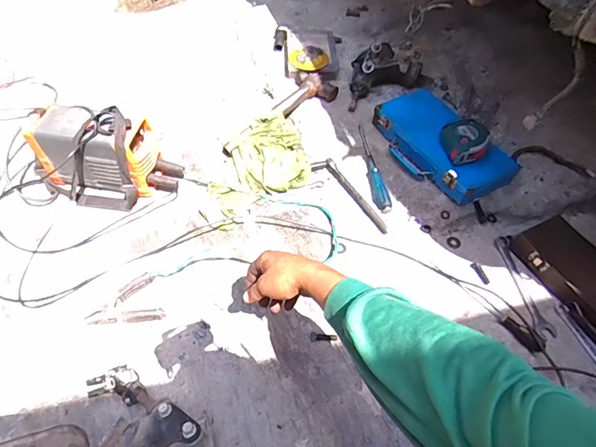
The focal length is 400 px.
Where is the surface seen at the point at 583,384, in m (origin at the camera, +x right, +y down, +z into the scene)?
(0.470, 0.267, 0.711)

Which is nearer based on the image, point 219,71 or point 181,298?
point 181,298

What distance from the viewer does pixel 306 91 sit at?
1.077 m

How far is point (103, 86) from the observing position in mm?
1170

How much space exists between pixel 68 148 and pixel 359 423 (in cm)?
76.9

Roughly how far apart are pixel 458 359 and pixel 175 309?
0.534 metres

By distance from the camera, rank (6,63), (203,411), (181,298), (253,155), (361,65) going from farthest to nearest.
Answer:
(6,63), (361,65), (253,155), (181,298), (203,411)

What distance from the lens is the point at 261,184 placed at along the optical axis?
90.9 centimetres

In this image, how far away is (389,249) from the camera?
2.743 ft

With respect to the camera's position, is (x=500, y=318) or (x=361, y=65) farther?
(x=361, y=65)

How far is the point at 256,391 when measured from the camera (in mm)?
661

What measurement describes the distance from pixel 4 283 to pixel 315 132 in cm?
77.2

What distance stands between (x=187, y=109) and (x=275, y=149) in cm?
35.8

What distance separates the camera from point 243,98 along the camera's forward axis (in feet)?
3.808

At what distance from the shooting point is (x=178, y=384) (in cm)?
66.0

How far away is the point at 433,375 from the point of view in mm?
339

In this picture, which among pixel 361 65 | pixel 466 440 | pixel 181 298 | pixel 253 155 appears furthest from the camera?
pixel 361 65

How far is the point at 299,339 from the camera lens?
71.9cm

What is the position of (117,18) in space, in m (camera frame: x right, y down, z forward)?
(-0.674, -0.764, 1.449)

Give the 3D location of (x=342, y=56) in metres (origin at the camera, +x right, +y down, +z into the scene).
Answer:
(0.136, -0.523, 1.277)

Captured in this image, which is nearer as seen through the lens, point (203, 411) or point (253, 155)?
point (203, 411)

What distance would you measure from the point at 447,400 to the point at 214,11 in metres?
1.537

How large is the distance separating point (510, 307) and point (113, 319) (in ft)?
2.326
